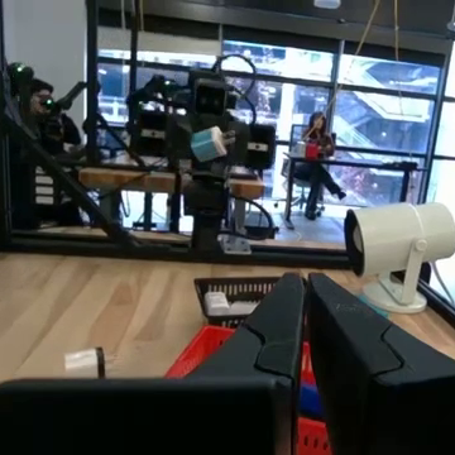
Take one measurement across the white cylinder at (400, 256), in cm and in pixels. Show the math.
Actual size ≈ 16.5 cm
Edges: (399, 203), (403, 312)
Size in the image = √((403 - 399)² + (312 - 203)²) = 109 px
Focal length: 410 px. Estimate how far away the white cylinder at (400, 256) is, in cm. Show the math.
Depth = focal length · actual size / size in the image = 410 · 16.5 / 109 = 62.1 cm
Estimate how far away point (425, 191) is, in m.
4.572
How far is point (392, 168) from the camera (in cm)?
447.3
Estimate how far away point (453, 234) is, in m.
0.618
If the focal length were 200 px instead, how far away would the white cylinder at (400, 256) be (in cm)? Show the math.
Depth = focal length · actual size / size in the image = 200 · 16.5 / 109 = 30.3 cm
